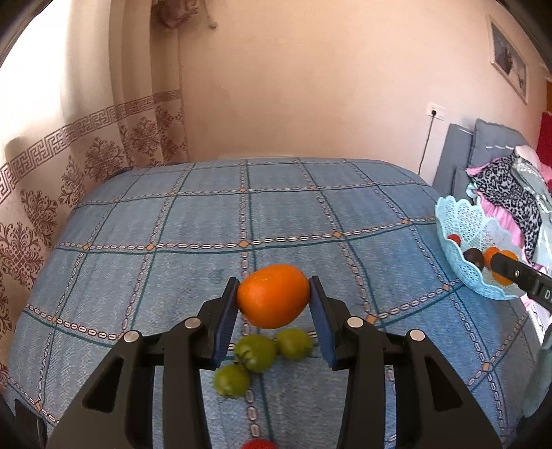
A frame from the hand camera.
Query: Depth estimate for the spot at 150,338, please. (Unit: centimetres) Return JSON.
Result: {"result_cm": 6.6}
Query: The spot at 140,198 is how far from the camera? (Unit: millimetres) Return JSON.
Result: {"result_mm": 331}
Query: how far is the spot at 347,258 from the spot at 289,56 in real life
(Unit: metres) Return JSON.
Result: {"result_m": 1.013}
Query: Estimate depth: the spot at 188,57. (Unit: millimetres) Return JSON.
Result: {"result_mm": 720}
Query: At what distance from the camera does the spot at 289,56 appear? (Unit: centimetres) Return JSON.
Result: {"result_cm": 77.7}
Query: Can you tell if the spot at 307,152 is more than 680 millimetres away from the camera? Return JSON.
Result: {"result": true}
